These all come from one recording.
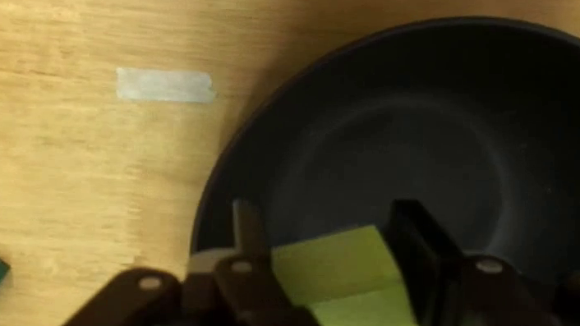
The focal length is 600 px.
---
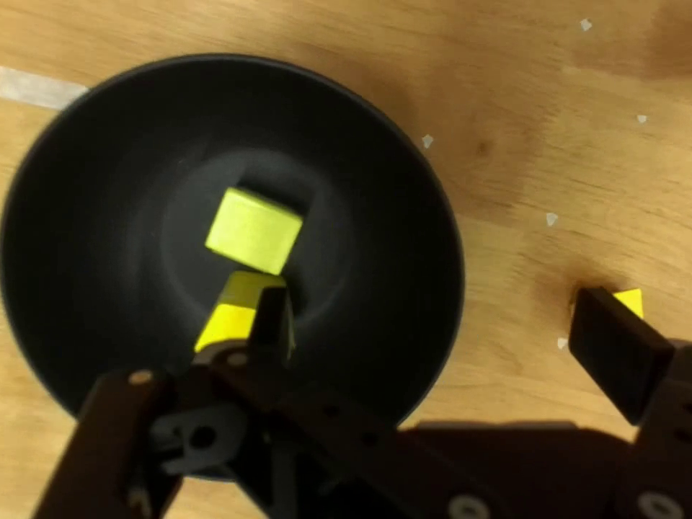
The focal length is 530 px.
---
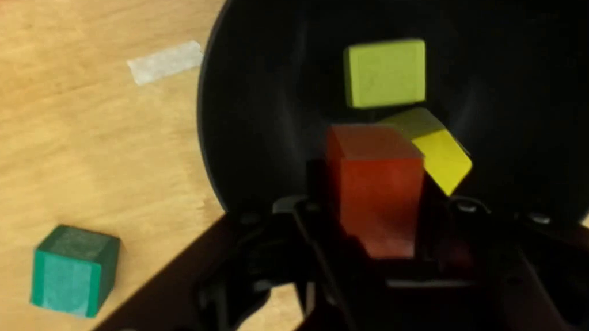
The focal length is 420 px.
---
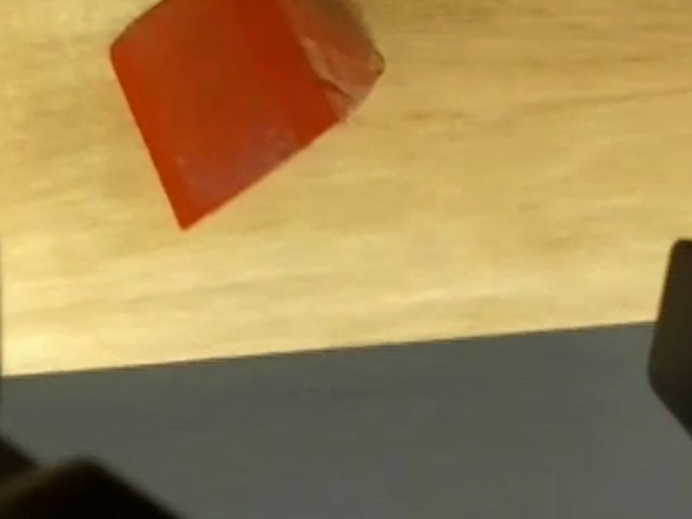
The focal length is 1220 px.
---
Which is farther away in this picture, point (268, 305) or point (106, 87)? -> point (268, 305)
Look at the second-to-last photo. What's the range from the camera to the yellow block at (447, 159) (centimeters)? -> 19.2
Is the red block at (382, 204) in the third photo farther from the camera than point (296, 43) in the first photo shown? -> Nope
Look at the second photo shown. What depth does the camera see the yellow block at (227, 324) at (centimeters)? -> 22.2
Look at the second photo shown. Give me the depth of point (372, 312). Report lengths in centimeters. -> 25.2
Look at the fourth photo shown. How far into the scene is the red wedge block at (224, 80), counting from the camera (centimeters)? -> 23.5
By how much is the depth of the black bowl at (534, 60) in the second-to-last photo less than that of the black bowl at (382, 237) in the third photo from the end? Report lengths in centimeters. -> 4.7
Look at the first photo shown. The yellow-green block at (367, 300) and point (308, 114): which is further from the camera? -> point (308, 114)
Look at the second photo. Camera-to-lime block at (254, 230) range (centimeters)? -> 22.0
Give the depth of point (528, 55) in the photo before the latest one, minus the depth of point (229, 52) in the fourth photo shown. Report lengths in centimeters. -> -4.1
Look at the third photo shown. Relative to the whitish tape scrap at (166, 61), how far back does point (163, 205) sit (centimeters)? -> 3.3
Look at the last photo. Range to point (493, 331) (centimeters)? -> 33.2
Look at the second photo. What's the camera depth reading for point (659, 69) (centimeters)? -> 23.5
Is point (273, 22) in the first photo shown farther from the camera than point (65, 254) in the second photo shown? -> Yep
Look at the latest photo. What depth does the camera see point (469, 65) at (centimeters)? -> 27.0
